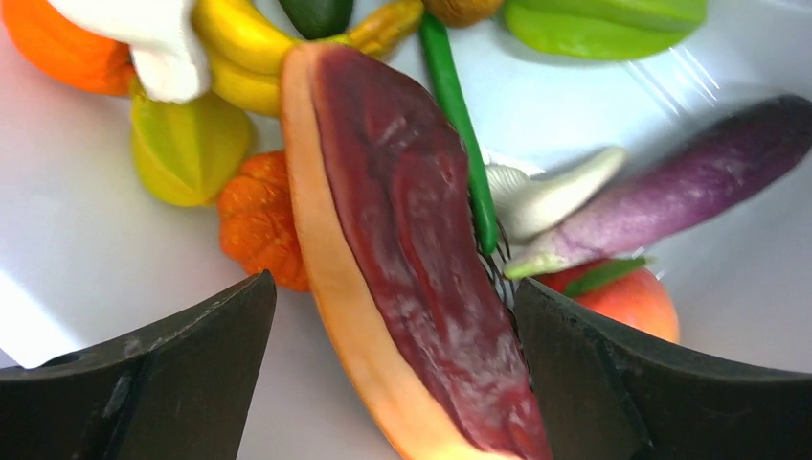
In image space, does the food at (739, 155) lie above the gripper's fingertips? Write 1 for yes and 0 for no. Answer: 1
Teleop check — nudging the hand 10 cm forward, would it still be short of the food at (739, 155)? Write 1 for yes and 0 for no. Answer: 0
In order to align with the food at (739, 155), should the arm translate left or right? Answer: right
